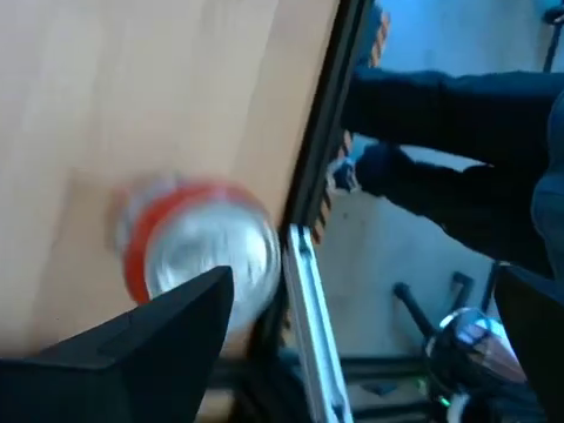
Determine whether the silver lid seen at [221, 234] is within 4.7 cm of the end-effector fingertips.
no

